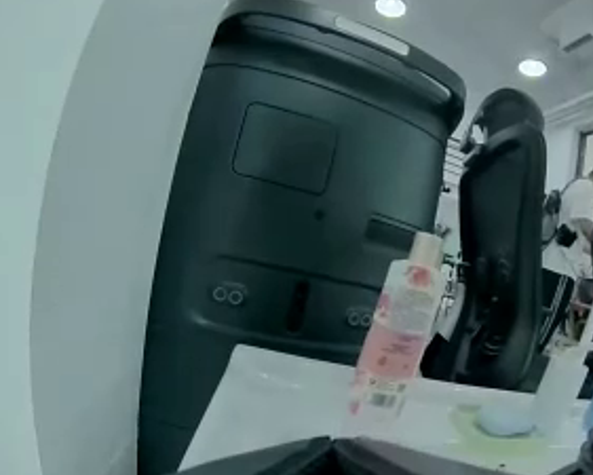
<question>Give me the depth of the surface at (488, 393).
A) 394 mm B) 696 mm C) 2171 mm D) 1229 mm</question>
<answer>A</answer>
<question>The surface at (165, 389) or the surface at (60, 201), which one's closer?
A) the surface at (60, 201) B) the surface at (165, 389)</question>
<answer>A</answer>
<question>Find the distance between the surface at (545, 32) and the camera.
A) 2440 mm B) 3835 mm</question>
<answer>B</answer>
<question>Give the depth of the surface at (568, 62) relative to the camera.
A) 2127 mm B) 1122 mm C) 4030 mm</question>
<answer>C</answer>
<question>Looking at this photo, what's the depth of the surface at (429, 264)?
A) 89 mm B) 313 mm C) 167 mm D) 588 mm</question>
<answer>B</answer>
